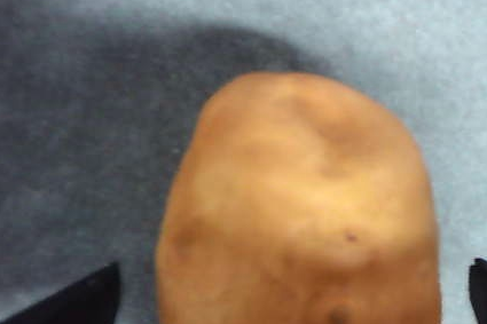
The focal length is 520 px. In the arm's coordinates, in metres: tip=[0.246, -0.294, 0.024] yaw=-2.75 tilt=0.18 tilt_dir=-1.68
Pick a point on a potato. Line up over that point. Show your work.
Potato: pixel (299, 265)
Where the gripper would land: (295, 278)
Gap right in the image ~ -0.002 m
Gap up in the image ~ 0.018 m
Image right, in the arm's axes = (cos(yaw), sin(yaw)) = (cos(-2.75), sin(-2.75)) = (-0.924, -0.382)
Image up, in the arm's axes = (-sin(yaw), cos(yaw)) = (0.382, -0.924)
Move = gap right * image right + gap up * image up = -0.002 * (-0.924, -0.382) + 0.018 * (0.382, -0.924) = (0.009, -0.016) m
Target = tip + move = (0.246, -0.294) + (0.009, -0.016) = (0.255, -0.310) m
Length of the move = sqrt(0.009**2 + (-0.016)**2) = 0.018 m
Lined up before moving (within 0.02 m)? 0.018 < 0.02, so yes
